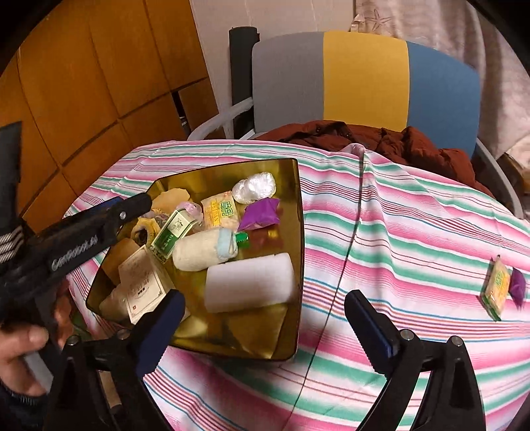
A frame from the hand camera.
How far does the purple foil sachet located at x=260, y=214 lie from the point of view of this shot, in centimeters? Tell me briefly.
It's about 26.5 cm away.

With the gripper opened to 7 cm, will the rolled cream towel located at x=202, y=249 fit between the fingers?
Yes

Which is further off, the yellow snack packet located at x=220, y=209 or the dark red jacket located at x=397, y=139? Tell me briefly.
It's the dark red jacket.

How far does the camera sit from the white foam block located at x=250, y=282, in centimeters? Tell me briefly.
I'd estimate 20.4 cm.

